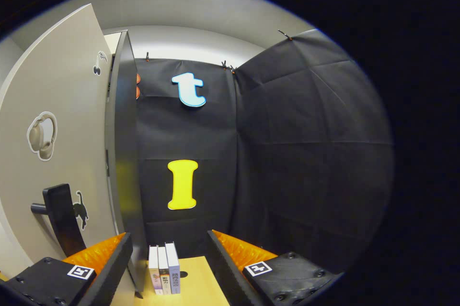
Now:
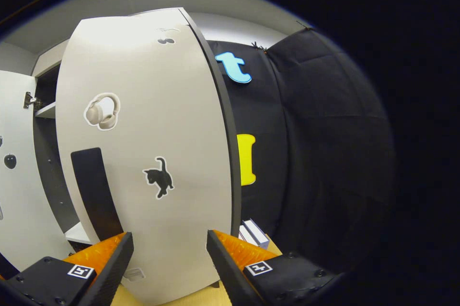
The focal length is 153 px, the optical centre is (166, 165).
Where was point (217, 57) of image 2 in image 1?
[174, 78]
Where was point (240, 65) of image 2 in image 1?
[198, 87]
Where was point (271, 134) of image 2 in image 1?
[217, 160]
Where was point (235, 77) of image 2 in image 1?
[186, 101]
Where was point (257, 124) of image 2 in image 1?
[202, 150]
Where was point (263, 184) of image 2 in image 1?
[203, 209]
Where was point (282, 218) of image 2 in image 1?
hidden
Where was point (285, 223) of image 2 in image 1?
hidden
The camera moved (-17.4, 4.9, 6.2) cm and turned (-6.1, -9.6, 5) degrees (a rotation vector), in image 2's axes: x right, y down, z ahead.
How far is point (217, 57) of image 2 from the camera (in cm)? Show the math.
Same point in image 1: (174, 78)
Lens distortion: too large to triangulate
Depth by eye: about 63.0 cm
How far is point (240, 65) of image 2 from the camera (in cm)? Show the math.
Same point in image 1: (198, 87)
Lens distortion: too large to triangulate
Depth by eye: about 63.9 cm
